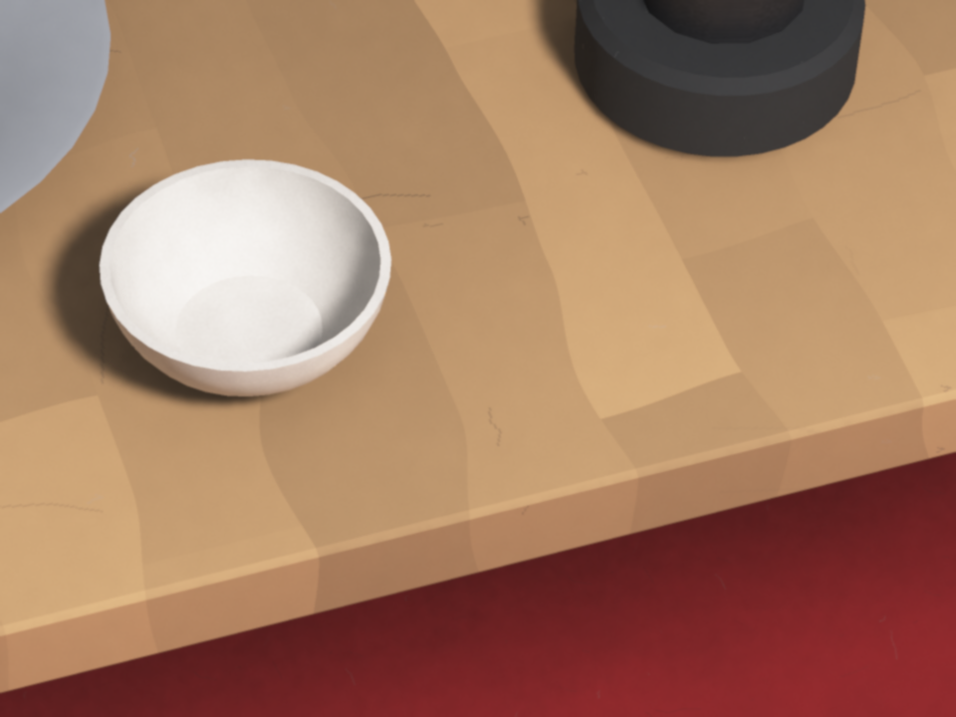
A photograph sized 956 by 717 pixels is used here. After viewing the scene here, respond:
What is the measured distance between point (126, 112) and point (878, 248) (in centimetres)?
24.7

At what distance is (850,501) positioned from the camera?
1.78 meters

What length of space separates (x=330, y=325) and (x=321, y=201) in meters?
0.04

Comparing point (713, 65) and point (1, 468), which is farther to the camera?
point (713, 65)

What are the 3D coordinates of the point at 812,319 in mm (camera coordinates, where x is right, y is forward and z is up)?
(103, 994, 12)

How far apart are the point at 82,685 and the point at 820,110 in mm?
771

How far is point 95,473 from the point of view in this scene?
0.95 m

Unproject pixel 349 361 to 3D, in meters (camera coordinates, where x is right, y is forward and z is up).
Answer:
(-0.039, 0.978, -0.001)

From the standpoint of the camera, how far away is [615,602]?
173.5 cm

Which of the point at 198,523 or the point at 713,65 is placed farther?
the point at 713,65

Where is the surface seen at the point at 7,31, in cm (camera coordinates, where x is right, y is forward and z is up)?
(-15.5, 106.1, 10.8)

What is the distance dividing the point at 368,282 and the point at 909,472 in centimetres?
87.7

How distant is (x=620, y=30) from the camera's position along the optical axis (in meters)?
1.03

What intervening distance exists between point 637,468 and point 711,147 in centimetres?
13.0

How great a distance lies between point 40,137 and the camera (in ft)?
3.35

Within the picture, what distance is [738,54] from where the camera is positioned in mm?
1021

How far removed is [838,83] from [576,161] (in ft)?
0.29

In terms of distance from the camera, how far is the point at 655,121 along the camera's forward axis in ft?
3.38

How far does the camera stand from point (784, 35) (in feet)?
3.37

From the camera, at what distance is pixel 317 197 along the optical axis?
0.99 metres
